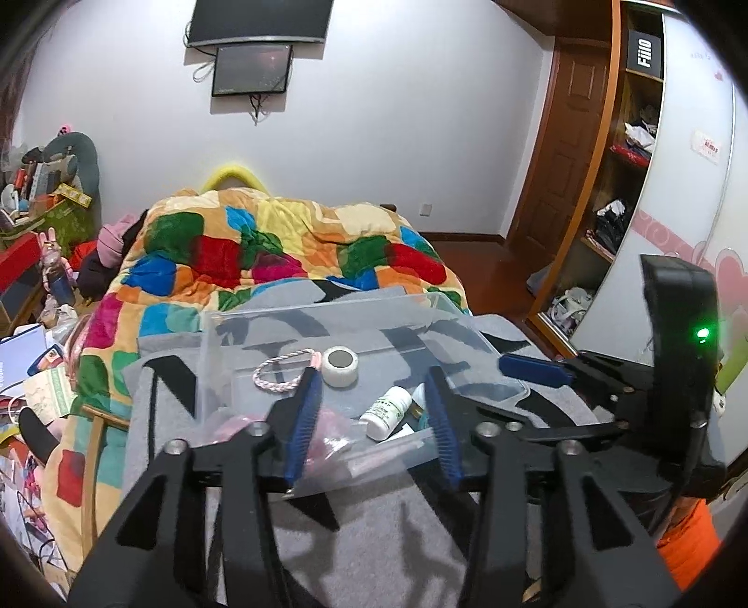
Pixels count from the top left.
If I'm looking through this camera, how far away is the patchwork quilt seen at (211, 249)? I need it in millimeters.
596

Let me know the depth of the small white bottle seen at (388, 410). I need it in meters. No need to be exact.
0.23

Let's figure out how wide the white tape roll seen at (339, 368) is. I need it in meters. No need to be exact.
0.04

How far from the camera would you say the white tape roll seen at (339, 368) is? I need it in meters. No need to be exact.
0.27

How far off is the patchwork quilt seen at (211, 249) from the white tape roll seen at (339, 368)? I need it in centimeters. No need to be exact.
51

